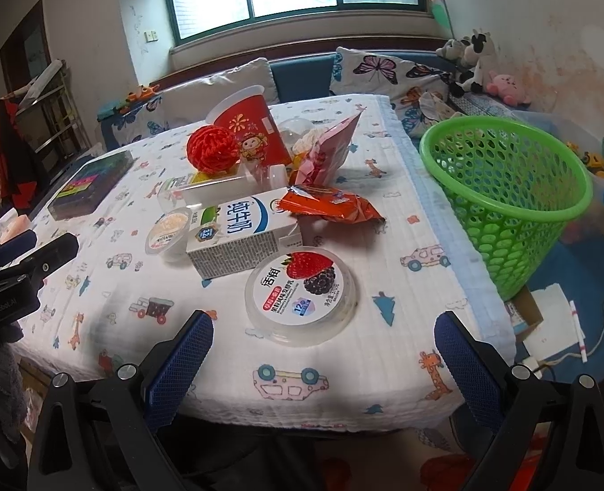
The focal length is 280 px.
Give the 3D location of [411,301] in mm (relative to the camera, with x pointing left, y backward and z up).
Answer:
(-89, -210, -47)

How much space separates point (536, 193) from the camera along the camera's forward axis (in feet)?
1.153

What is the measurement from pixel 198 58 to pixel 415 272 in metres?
2.261

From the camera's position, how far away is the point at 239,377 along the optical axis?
0.625ft

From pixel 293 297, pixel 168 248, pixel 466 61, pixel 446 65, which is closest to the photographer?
pixel 293 297

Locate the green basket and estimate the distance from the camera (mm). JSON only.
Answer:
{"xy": [507, 185], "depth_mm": 407}

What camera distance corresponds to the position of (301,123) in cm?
38.1

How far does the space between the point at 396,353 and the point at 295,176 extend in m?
0.235

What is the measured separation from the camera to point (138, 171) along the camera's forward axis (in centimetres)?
54.1

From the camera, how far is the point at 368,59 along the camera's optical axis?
1.061m

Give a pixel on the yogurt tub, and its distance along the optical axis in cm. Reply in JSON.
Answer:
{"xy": [302, 295], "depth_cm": 21.4}

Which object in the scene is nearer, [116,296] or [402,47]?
[116,296]

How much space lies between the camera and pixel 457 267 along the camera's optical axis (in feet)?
0.722

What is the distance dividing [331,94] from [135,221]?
114.4cm

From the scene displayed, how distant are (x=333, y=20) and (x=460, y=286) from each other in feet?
6.829

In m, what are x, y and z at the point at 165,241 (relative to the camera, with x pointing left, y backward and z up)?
(0.144, -0.266, 0.003)

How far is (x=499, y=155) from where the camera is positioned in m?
0.384

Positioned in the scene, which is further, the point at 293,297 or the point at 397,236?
the point at 397,236

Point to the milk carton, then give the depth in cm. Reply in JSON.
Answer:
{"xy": [237, 234], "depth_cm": 24.1}

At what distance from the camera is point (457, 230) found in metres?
0.249
